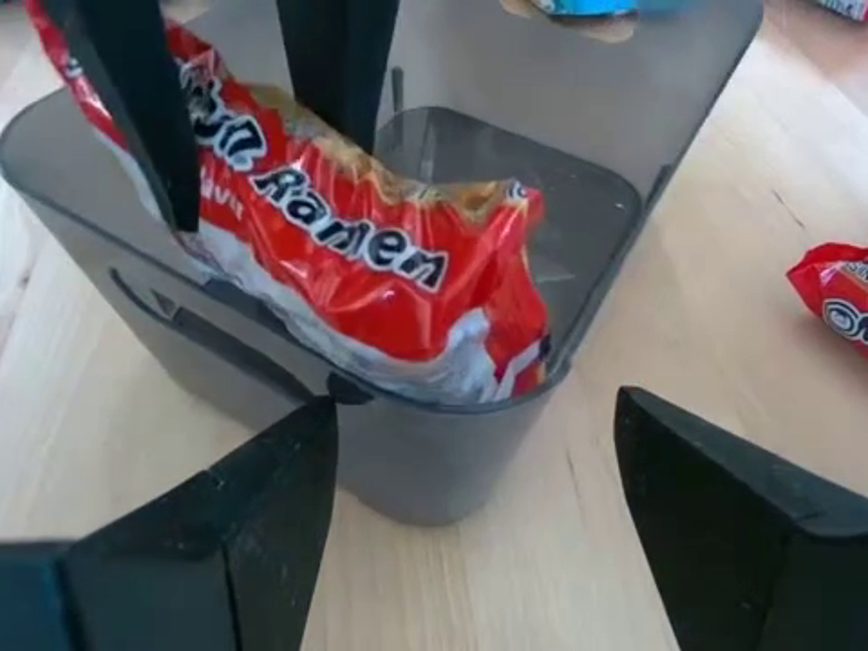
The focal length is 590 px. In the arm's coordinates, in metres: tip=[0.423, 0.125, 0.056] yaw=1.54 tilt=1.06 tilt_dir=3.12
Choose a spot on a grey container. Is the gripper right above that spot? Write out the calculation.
Grey container: pixel (452, 434)
Spot straight below the gripper: (475, 428)
Offset right in the picture ≈ -0.004 m
Offset up in the picture ≈ -0.006 m
Picture right, in the arm's axes = (cos(yaw), sin(yaw)) = (cos(1.54), sin(1.54)) = (0.031, 1.000)
Picture up, in the arm's axes = (-sin(yaw), cos(yaw)) = (-1.000, 0.031)
Move = offset right × picture right + offset up × picture up = -0.004 × (0.031, 1.000) + (-0.006) × (-1.000, 0.031) = (0.006, -0.004) m
Goal = tip + move = (0.423, 0.125) + (0.006, -0.004) = (0.429, 0.121) m
Distance to move = √(0.006² + (-0.004)²) = 0.007 m
Lined up (within 0.02 m)? 0.007 < 0.02, so yes
